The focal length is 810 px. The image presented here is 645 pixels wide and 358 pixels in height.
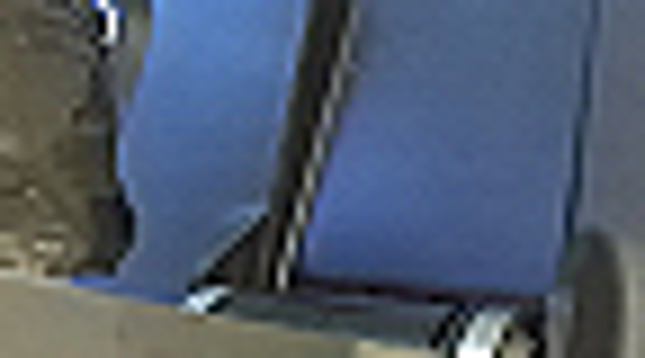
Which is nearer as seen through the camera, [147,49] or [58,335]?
[58,335]

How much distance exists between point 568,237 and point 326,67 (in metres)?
0.226

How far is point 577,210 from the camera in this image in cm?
40.7

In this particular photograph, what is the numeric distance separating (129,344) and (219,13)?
0.432 m

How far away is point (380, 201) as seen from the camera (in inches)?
20.16

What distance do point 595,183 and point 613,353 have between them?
0.090 meters

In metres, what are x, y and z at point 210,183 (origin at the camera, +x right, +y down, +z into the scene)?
(-0.069, 0.004, 0.547)

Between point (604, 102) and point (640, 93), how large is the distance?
0.064ft

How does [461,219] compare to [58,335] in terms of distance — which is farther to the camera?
[461,219]

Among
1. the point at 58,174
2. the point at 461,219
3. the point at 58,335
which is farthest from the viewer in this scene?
the point at 461,219

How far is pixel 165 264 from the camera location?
54.1 cm

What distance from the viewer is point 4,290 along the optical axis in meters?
0.172

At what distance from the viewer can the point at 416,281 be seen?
47.7cm

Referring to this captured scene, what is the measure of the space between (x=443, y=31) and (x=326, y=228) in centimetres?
15.3

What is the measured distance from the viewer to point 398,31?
560 mm

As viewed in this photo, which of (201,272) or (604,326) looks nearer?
(604,326)

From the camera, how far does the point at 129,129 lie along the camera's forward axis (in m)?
0.594

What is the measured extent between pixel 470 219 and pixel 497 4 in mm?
152

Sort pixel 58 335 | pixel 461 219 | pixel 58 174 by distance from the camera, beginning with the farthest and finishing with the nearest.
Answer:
pixel 461 219, pixel 58 174, pixel 58 335

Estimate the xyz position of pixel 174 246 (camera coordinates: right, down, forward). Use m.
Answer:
(-0.091, 0.044, 0.543)

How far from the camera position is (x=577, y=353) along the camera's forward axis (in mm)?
365

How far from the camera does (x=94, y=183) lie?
345mm

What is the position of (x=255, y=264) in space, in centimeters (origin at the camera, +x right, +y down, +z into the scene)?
(-4.0, 5.3, 51.7)
